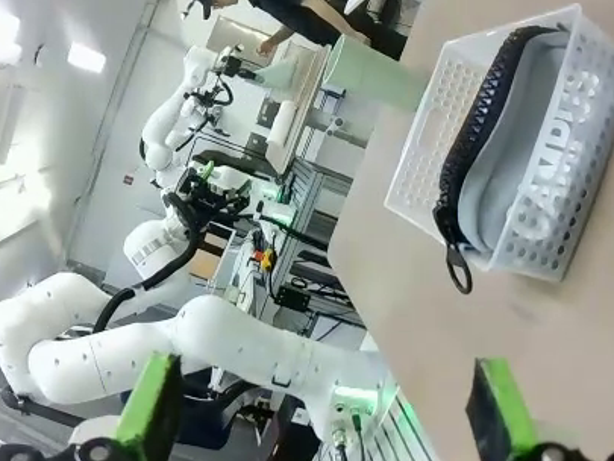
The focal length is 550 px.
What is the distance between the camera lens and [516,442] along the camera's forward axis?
10.0 centimetres

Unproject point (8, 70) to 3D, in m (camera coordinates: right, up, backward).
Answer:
(-2.057, 1.088, -3.319)

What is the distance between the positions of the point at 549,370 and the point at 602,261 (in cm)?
10.4

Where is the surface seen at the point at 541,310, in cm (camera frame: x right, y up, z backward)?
(21.8, -7.5, -47.9)

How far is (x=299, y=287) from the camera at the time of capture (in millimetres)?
2940

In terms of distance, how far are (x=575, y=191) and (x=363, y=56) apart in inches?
20.01

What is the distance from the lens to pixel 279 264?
2943 mm

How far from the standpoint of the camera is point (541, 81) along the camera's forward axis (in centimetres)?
41.8

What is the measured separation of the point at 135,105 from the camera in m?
5.100

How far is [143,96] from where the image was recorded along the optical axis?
5.096m

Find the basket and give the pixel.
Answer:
(422, 146)

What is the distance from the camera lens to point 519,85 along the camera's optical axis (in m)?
0.419

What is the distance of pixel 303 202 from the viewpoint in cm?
268.3
